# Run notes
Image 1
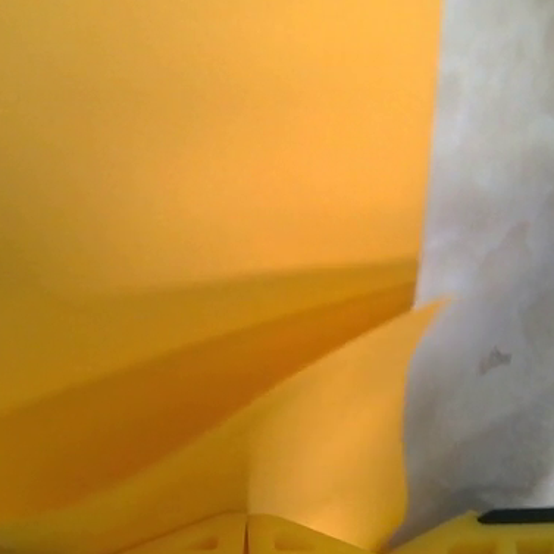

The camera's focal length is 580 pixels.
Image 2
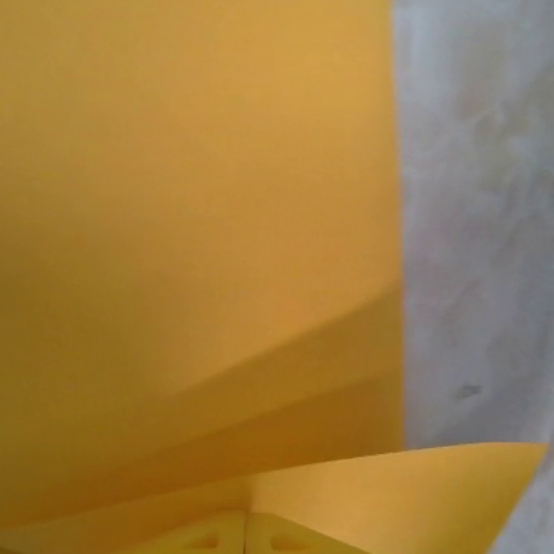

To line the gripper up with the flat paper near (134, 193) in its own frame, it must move 2 in up.
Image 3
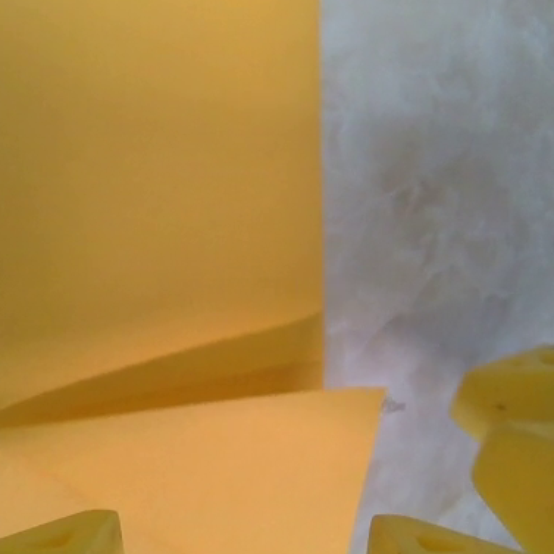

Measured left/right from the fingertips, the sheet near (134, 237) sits 1 in to the left.
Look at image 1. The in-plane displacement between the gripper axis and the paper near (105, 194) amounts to 1 in to the left and 2 in up.
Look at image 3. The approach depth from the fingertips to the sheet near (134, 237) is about 2 in.
